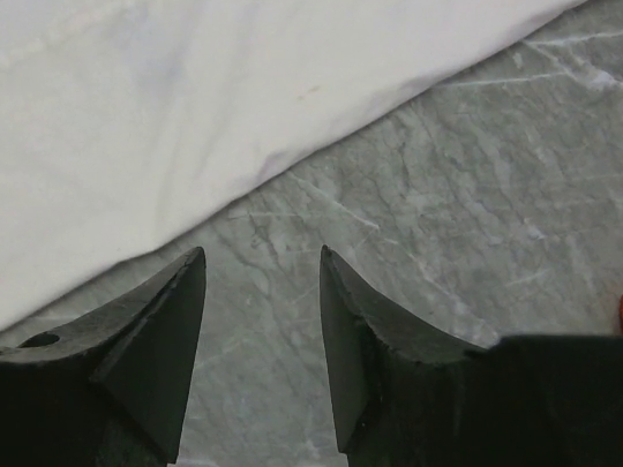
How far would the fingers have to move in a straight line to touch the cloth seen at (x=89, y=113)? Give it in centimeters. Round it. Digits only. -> 16
